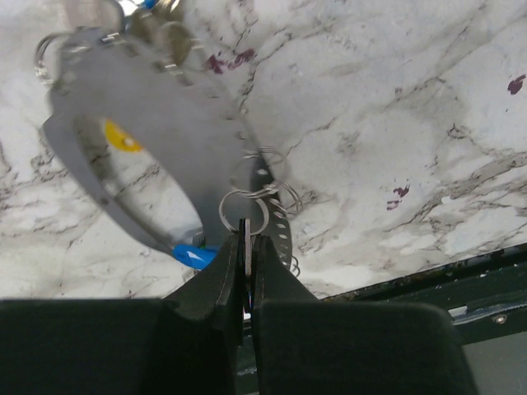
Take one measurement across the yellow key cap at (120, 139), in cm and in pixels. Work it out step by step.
Physical span: about 1.9 cm
Edges: (105, 126), (134, 152)
Span in the image = sqrt((134 - 105)^2 + (152 - 126)^2) = 39 px
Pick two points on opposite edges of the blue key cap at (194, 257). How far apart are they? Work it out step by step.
Physical span: about 1.5 cm
Edges: (194, 268), (195, 246)
Span in the image = sqrt((195 - 194)^2 + (268 - 246)^2) = 22 px
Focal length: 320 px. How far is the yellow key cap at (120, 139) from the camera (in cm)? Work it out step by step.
Depth = focal length * physical span / span in the image = 320 * 1.9 / 39 = 15.6 cm
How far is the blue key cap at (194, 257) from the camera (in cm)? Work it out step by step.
Depth = focal length * physical span / span in the image = 320 * 1.5 / 22 = 21.8 cm
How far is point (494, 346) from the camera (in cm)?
35.3
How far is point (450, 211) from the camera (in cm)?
21.8
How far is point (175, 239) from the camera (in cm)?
22.1
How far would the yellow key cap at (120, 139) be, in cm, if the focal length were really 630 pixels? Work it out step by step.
Depth = focal length * physical span / span in the image = 630 * 1.9 / 39 = 30.7 cm
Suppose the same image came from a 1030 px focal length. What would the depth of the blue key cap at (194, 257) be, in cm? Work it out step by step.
Depth = focal length * physical span / span in the image = 1030 * 1.5 / 22 = 70.2 cm
